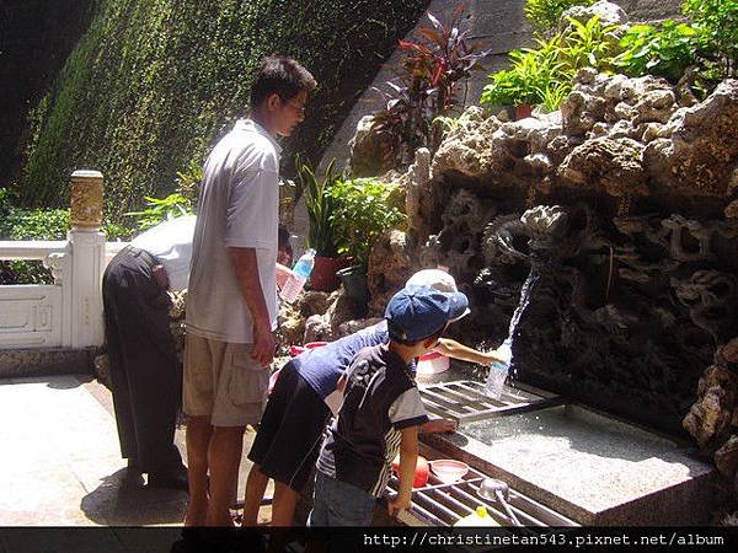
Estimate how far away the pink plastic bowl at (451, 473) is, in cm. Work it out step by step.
Edges: (430, 469), (469, 469)
Actual size ~ 17.2 cm
Size in pixels = 469 - 430 = 39 px
Focal length ~ 760 px
Depth = focal length * actual size / size in pixels = 760 * 17.2 / 39 = 335.2 cm
